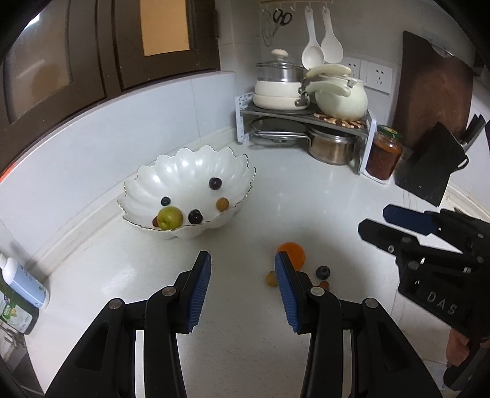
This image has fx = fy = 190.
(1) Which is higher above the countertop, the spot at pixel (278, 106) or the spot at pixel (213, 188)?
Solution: The spot at pixel (278, 106).
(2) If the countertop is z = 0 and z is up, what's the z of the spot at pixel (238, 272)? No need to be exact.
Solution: 0 cm.
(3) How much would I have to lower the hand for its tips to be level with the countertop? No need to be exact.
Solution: 15 cm.
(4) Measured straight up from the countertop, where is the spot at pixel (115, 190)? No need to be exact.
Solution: 5 cm.
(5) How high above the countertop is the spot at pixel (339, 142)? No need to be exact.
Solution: 8 cm.
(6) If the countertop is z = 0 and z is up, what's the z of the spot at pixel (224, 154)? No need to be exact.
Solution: 6 cm.
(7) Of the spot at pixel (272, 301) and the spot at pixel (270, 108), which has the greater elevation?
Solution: The spot at pixel (270, 108).
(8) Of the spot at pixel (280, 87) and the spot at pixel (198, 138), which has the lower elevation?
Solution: The spot at pixel (198, 138).
